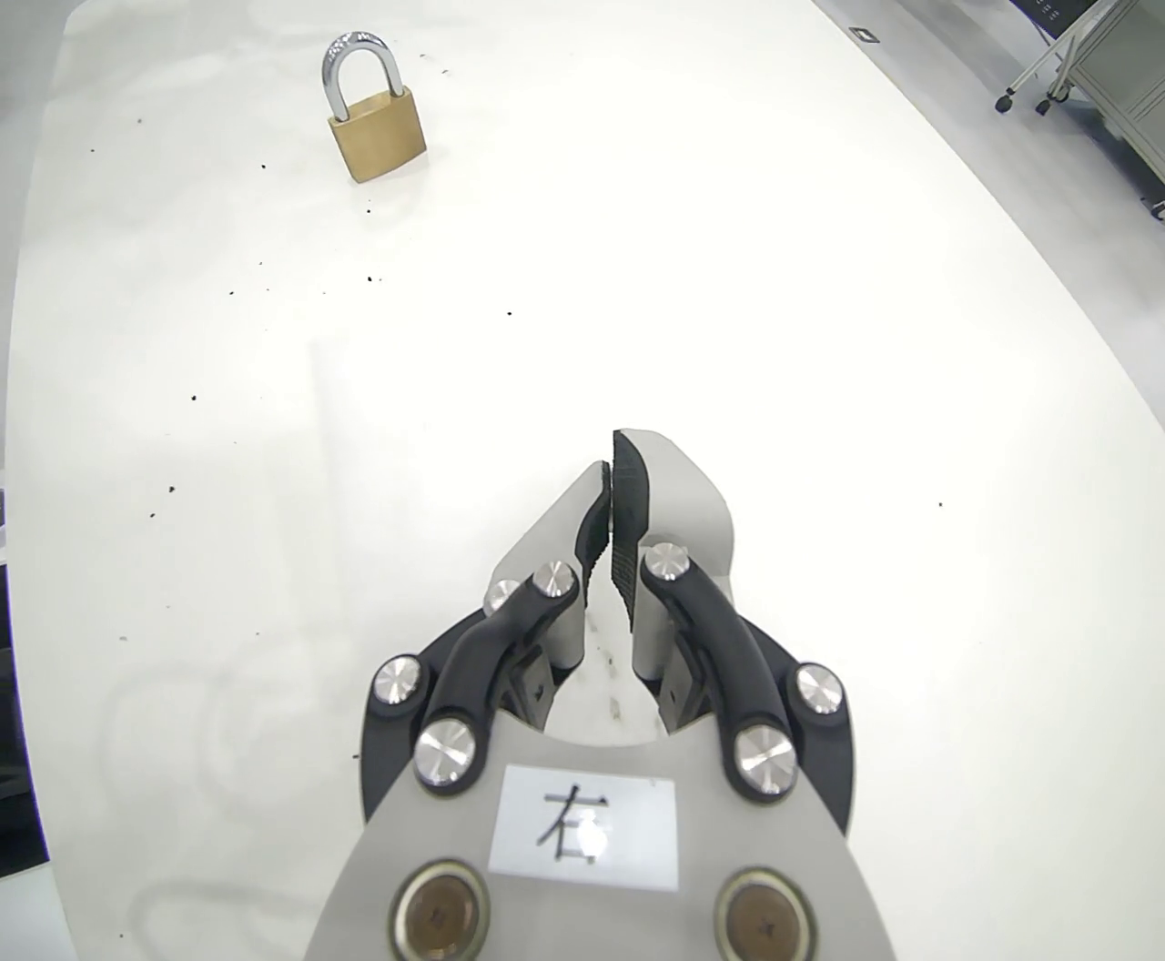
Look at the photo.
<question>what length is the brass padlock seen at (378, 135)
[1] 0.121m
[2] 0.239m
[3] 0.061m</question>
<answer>[3] 0.061m</answer>
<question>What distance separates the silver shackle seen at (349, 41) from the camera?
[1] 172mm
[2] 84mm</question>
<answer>[1] 172mm</answer>
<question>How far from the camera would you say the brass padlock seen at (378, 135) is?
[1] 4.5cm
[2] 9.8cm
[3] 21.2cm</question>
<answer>[3] 21.2cm</answer>
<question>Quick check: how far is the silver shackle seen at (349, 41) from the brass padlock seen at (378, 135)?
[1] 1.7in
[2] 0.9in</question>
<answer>[1] 1.7in</answer>
